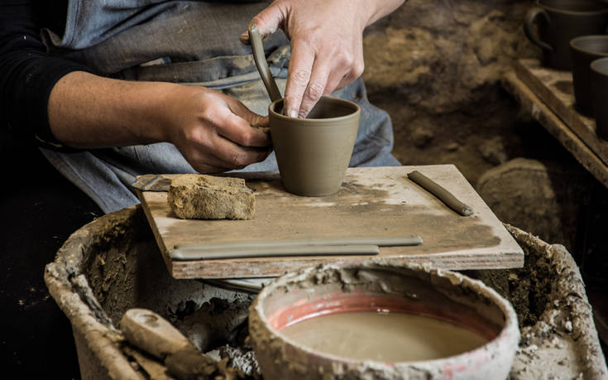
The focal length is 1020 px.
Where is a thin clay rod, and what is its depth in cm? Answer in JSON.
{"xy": [305, 242], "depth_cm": 92.7}
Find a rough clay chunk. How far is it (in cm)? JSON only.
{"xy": [211, 198], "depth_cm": 97.3}
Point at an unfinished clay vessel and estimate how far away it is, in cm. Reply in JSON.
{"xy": [314, 146], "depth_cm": 101.9}
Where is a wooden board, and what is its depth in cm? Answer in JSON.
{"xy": [344, 218], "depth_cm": 99.8}
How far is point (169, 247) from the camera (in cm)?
92.3
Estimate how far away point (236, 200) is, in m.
0.975
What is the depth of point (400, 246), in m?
0.936
